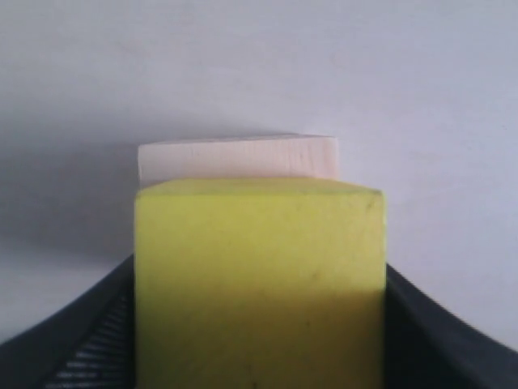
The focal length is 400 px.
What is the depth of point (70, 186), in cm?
23.1
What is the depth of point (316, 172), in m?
0.16
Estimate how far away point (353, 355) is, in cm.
9.9
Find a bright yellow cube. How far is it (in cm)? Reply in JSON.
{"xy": [260, 271], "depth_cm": 9.9}
